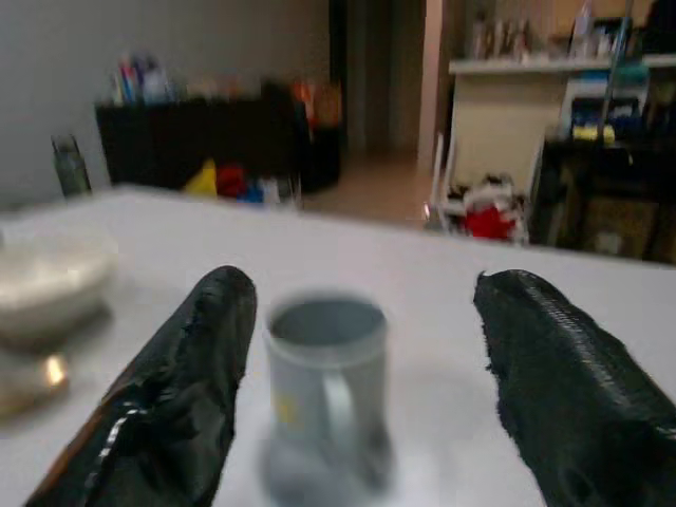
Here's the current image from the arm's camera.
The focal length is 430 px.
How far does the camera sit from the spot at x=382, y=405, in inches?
11.3 inches or so.
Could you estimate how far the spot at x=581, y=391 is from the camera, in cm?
Somewhere near 6.4 centimeters.
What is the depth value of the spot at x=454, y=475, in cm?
Looks like 25.7 centimeters.
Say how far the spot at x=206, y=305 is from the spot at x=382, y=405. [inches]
I'd say 9.3 inches.
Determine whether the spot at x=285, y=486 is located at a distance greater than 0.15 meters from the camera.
yep
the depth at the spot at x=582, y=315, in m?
Its depth is about 0.074 meters.
